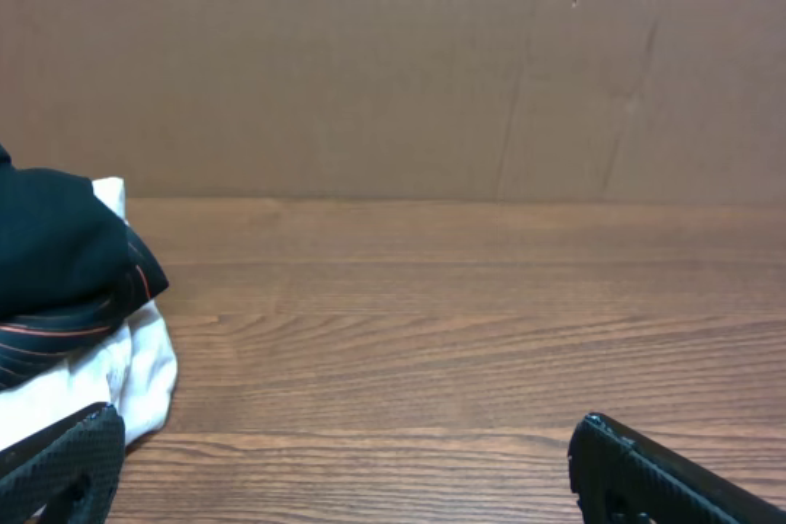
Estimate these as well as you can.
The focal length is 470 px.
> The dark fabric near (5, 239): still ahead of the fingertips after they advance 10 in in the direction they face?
No.
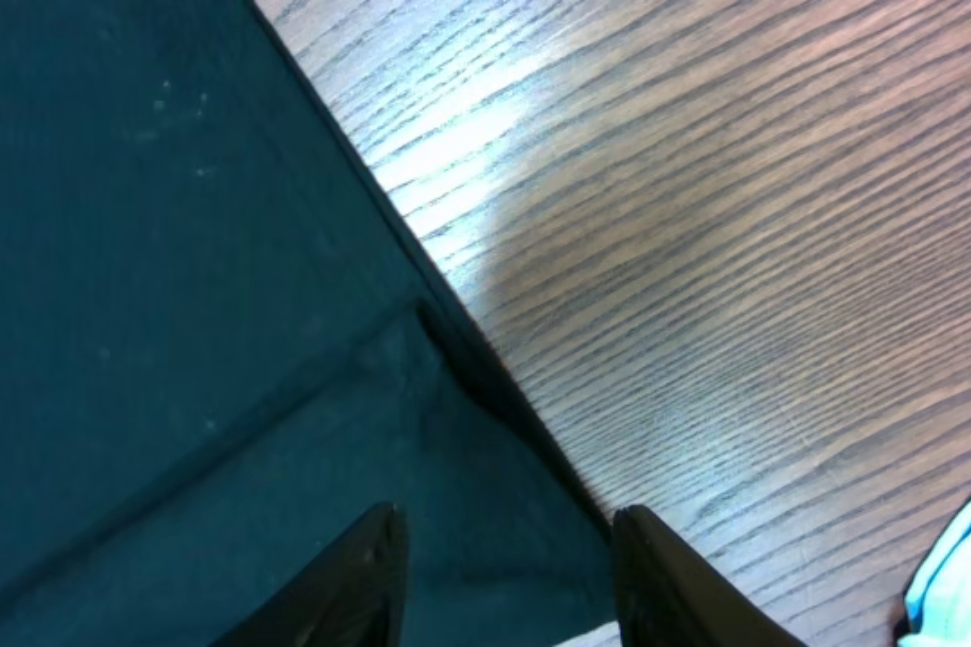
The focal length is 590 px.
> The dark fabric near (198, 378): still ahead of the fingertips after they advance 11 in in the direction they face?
No.
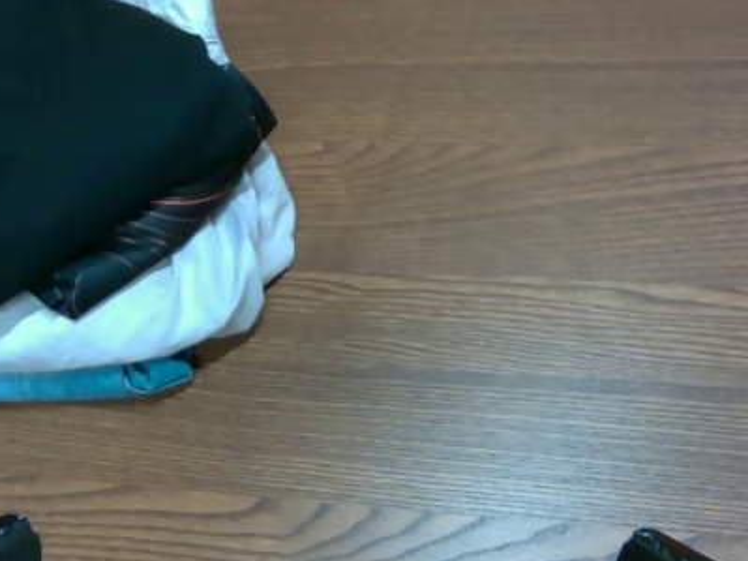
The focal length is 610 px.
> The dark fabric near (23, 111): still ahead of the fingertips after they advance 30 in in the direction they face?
No.
